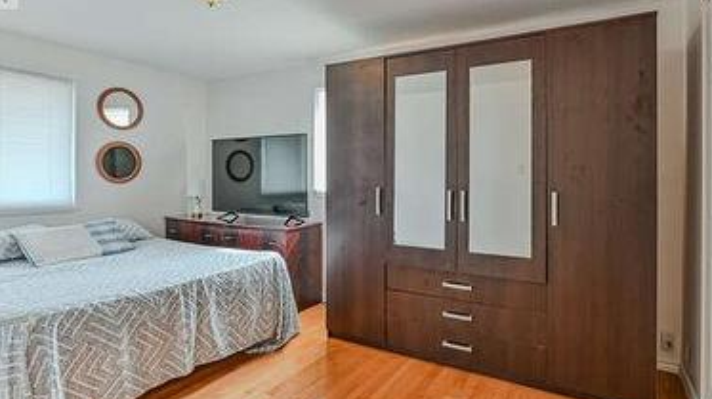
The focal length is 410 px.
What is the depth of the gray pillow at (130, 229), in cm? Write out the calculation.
Opposite edges: (114, 218), (148, 239)
Actual span ≈ 35.7 cm
Span in the image = sqrt((148 - 114)^2 + (239 - 218)^2) = 40 px
Depth = focal length * actual span / span in the image = 410 * 35.7 / 40 = 365.9 cm
